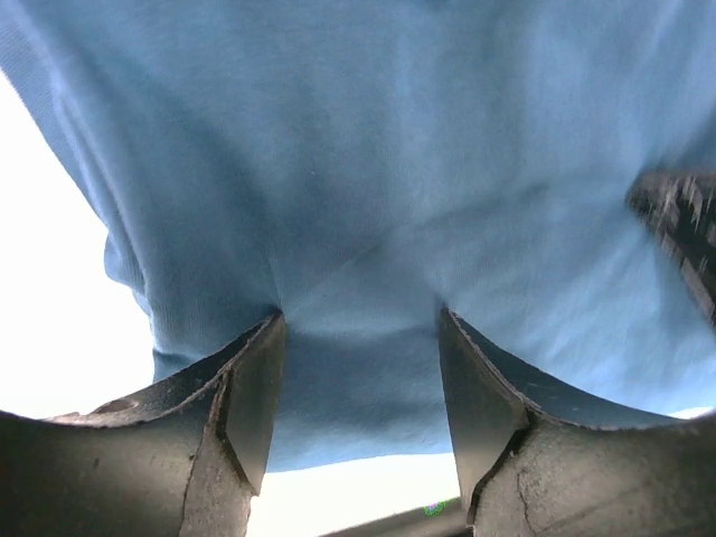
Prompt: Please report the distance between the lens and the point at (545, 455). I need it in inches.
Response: Its depth is about 2.5 in.

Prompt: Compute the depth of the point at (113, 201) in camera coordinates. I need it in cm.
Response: Maybe 11.9 cm.

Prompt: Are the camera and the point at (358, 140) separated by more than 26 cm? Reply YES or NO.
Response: NO.

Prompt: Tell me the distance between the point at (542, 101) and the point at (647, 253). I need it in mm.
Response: That's roughly 78 mm.

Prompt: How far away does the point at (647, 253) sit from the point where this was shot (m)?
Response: 0.168 m from the camera.

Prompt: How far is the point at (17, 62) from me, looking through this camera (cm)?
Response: Its depth is about 10.6 cm.

